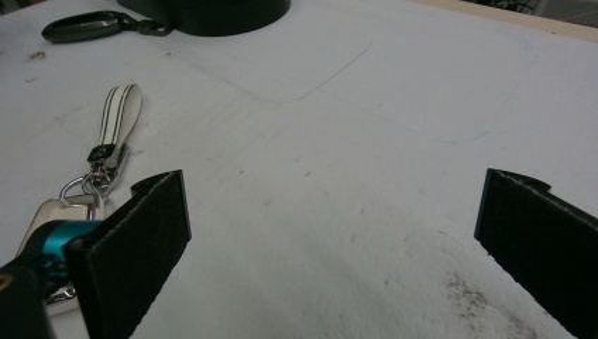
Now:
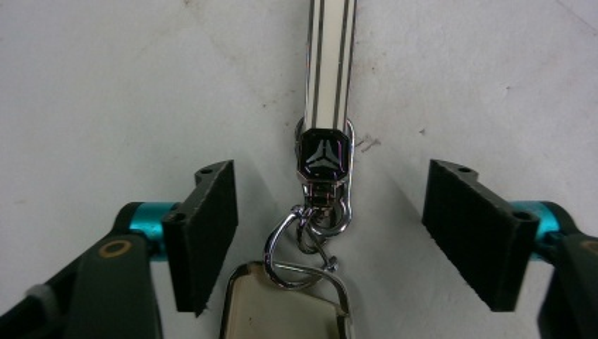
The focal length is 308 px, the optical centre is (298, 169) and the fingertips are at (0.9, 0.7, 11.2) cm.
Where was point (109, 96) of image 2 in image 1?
out of view
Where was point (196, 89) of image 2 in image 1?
[52, 150]
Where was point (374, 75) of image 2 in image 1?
[147, 127]
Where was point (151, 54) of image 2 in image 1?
[31, 141]
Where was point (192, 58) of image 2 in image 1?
[54, 139]
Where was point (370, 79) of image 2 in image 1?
[145, 129]
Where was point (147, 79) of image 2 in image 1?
[25, 151]
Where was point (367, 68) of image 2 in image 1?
[144, 125]
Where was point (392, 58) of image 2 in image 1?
[157, 119]
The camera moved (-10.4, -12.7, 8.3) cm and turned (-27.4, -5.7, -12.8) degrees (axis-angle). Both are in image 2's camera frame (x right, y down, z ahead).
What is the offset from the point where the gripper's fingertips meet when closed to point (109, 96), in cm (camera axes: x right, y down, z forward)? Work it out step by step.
Same point in image 1: out of view, so can't triangulate
Estimated depth ≈ 12.4 cm
Right of the camera = (x − centre x) × depth ÷ focal length = (109 − 298) × 12.4 ÷ 308 = -7.6 cm
Down from the camera = (y − centre y) × depth ÷ focal length = (96 − 169) × 12.4 ÷ 308 = -2.9 cm
From the fingertips = (right, down, depth) − fingertips = (-7.6, -2.9, 12.4) − (0.9, 0.7, 11.2) = (-8.5, -3.6, 1.2) cm
Between the fingers? no
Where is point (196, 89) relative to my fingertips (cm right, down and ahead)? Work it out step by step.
Same point in image 1: (52, 150)
Lens distortion: small
Without the rotation = (52, 150) rotated by (27.4, 5.7, 12.8) degrees = (84, -69)
Shift in y = -69 − 89 = -158 px
Pixels from centre = -69 − 169 = -238 px
Depth = (focal length × move down − pixels from centre × move ahead) ÷ shift = (308 × (-12.7) − (-238) × 8.3) ÷ (-158) = (-3911.6 − (-1975.4)) ÷ (-158) = -1936.2 ÷ (-158) = 12.3 cm
Right of the camera = (x − centre x) × depth ÷ focal length = (196 − 298) × 12.3 ÷ 308 = -4.1 cm
Down from the camera = (y − centre y) × depth ÷ focal length = (89 − 169) × 12.3 ÷ 308 = -3.2 cm
From the fingertips = (right, down, depth) − fingertips = (-4.1, -3.2, 12.3) − (0.9, 0.7, 11.2) = (-5.0, -3.9, 1.1) cm
Between the fingers? no
